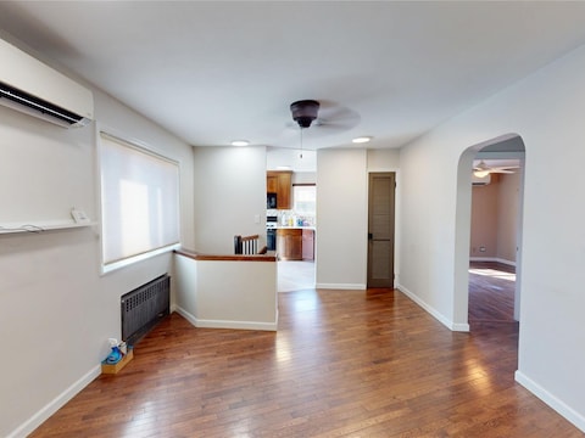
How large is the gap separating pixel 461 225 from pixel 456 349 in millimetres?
1276

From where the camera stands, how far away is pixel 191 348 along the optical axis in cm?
273

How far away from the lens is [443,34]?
1701 mm

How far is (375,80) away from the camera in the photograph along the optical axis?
226 cm

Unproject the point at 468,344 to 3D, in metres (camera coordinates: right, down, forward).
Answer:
(1.75, 1.28, 3.10)

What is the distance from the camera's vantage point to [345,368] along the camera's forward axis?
8.35 ft

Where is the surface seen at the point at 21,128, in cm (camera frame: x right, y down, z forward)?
(-159, -53, 150)

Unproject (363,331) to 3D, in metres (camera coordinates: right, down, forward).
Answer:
(0.77, 1.27, 3.31)

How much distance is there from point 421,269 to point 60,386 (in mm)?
4227

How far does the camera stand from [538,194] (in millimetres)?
2299

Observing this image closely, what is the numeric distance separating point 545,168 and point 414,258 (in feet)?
8.05

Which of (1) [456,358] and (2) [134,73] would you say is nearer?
(2) [134,73]

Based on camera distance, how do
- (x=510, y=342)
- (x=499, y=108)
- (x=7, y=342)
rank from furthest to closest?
(x=510, y=342)
(x=499, y=108)
(x=7, y=342)

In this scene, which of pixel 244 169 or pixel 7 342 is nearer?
pixel 7 342

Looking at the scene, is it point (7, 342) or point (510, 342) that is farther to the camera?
point (510, 342)

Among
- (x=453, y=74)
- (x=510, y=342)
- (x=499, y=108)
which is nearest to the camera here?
(x=453, y=74)

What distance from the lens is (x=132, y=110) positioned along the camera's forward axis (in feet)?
8.71

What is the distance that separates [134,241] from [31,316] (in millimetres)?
1271

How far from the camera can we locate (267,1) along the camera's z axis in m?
1.34

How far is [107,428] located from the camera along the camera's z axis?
1671 millimetres

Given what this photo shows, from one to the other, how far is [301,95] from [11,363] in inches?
107

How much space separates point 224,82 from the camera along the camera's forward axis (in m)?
2.15

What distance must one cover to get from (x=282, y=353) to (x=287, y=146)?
3036 millimetres
